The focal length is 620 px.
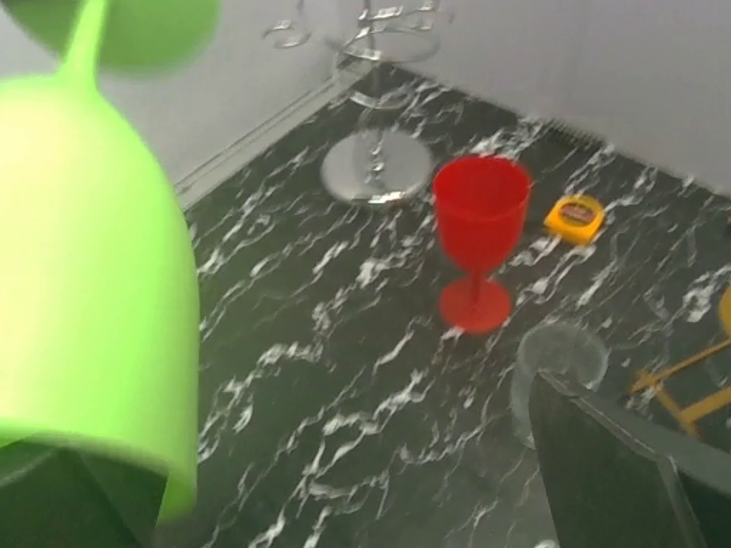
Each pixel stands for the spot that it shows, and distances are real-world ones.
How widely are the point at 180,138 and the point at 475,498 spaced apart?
2.059 feet

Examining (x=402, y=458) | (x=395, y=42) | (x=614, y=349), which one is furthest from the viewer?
(x=395, y=42)

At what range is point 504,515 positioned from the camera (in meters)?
0.520

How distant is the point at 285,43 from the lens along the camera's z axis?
945 mm

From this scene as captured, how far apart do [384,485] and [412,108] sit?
1.835 ft

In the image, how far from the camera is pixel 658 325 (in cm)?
63.1

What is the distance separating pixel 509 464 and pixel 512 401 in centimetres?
5.7

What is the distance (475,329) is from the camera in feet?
2.115

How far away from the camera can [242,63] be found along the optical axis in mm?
901

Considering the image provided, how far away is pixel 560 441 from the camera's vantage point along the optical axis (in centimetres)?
12.0

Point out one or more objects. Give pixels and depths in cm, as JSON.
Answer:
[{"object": "bowl", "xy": [0, 285], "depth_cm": 10.3}]

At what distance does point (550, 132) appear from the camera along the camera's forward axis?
33.23 inches

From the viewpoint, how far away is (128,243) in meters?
0.128

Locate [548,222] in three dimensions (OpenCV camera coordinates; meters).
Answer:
(0.210, -0.058, 0.717)

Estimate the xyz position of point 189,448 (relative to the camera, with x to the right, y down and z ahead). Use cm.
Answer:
(-3.6, 3.6, 12.6)

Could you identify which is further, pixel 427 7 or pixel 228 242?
pixel 427 7

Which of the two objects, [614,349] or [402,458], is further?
[614,349]

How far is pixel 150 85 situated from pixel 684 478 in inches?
32.74
